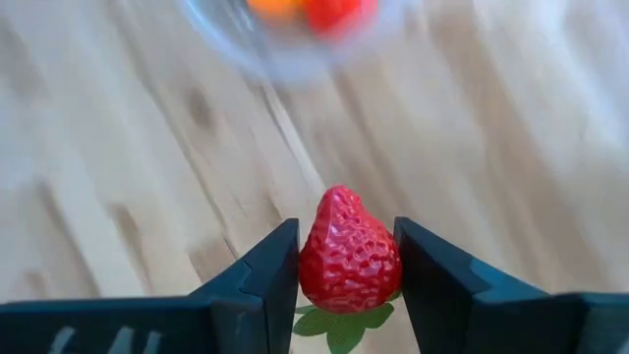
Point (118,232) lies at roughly 29 cm from the camera.
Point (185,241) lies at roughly 29 cm from the camera.
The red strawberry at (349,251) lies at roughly 9 cm from the camera.
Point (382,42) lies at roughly 26 cm from the camera.
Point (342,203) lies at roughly 10 cm from the camera.
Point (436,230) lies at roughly 27 cm from the camera.
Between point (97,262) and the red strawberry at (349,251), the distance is 30 cm.
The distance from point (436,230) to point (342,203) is 20 cm.
